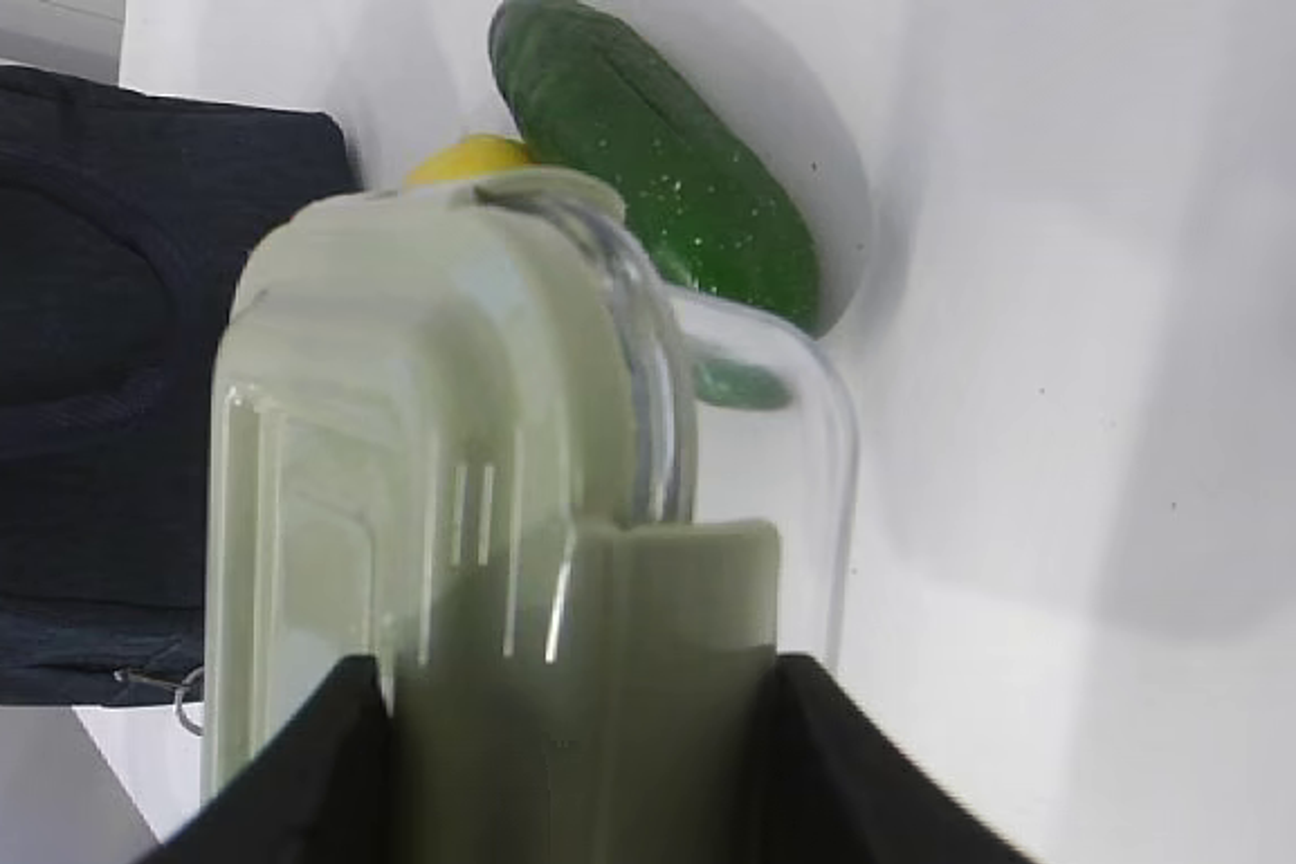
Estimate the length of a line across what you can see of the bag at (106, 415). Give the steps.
Physical size: about 24.0 cm
Endpoints: (106, 88), (106, 703)
Size in the image = 703 - 88 = 615 px
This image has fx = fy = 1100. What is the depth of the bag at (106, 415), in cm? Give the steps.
Distance from the camera = focal length * physical size / size in the image = 1100 * 24.0 / 615 = 42.9 cm
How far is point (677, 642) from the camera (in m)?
0.104
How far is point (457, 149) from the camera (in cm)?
35.4
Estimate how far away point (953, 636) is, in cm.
24.4
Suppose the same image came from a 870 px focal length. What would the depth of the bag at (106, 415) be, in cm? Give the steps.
Distance from the camera = focal length * physical size / size in the image = 870 * 24.0 / 615 = 34.0 cm
